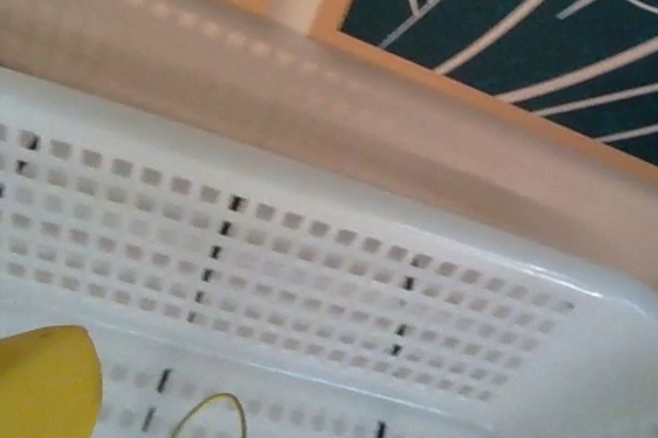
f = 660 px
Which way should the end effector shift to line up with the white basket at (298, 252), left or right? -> left
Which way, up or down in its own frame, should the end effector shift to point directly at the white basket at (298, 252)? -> down
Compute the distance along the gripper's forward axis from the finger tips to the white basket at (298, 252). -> 5.5 inches
